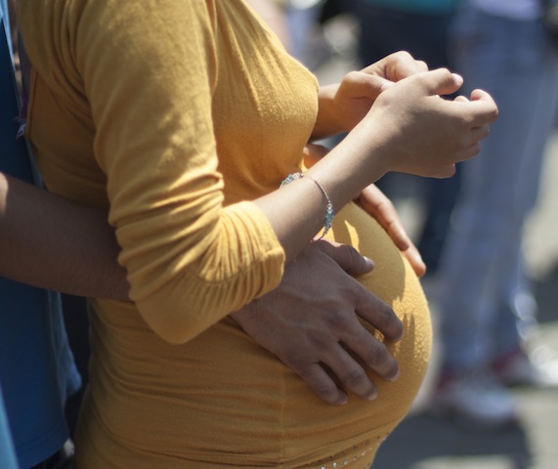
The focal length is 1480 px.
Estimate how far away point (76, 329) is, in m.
1.98
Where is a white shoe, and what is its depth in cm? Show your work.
Pixel: (475, 402)
Edge pixels: (434, 392), (516, 412)
Span in pixels = √((516 - 434)² + (412 - 392)²) = 84 px
Actual span ≈ 19.4 cm
Distance from the camera = focal length · actual span / span in pixels = 1480 · 19.4 / 84 = 341.8 cm
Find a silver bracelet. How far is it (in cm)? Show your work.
Pixel: (323, 192)
Edge pixels: (294, 173), (331, 222)
Span in pixels = √((331 - 294)² + (222 - 173)²) = 61 px
Actual span ≈ 6.8 cm
Distance from the camera = focal length · actual span / span in pixels = 1480 · 6.8 / 61 = 165.0 cm
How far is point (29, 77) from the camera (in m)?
1.60
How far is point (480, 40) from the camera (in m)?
3.22
